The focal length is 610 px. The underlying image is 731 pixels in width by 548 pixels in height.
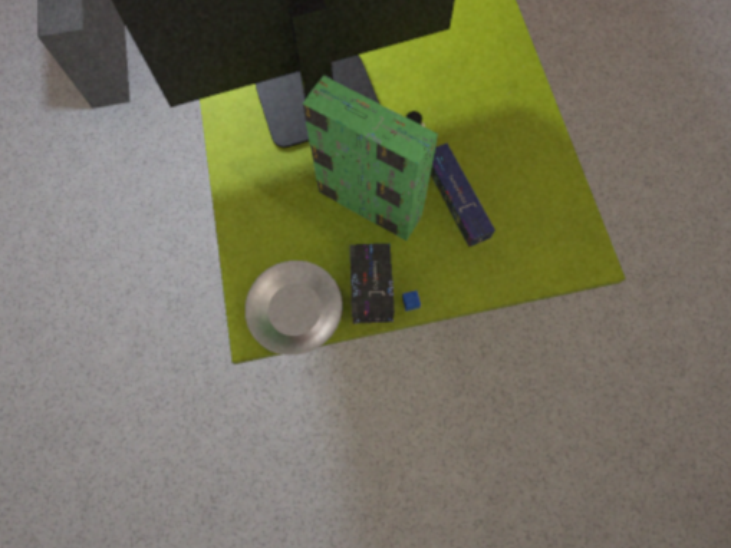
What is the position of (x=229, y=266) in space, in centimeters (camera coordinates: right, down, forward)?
(-23.9, -1.5, 107.0)

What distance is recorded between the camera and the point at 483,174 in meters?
1.12

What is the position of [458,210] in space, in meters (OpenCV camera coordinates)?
(0.161, -0.112, 1.054)

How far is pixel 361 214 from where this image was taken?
1.09 meters

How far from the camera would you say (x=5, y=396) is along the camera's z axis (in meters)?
1.89

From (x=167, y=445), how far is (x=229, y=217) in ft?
3.32

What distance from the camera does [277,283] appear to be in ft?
3.45

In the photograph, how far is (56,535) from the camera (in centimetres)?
177.4

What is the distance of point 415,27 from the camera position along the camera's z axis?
105.1 centimetres

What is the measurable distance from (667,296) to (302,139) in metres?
1.40

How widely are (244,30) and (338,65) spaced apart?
0.969ft

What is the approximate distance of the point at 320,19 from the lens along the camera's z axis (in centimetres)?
91.5

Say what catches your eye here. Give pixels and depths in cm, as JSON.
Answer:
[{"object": "plate", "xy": [293, 307], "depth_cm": 104.3}, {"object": "box", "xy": [460, 197], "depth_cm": 106.1}]

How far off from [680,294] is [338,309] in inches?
55.34

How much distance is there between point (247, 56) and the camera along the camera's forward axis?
0.98 metres
